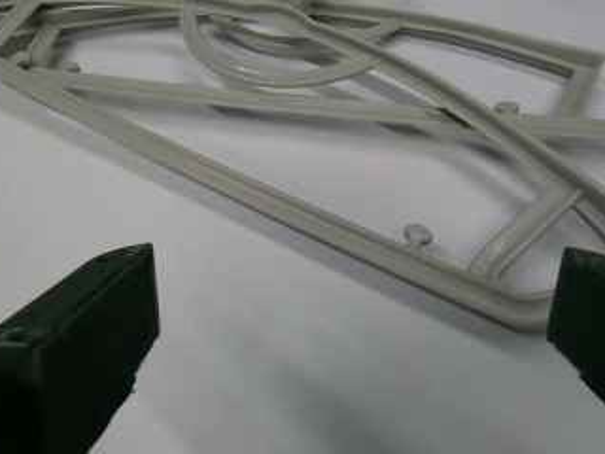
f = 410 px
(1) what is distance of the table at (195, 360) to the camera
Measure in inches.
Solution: Approximately 5.6 inches
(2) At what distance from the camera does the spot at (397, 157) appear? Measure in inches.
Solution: Approximately 7.4 inches
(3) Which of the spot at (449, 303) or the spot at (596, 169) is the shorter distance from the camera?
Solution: The spot at (449, 303)
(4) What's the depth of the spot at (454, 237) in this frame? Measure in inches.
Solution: Approximately 6.3 inches
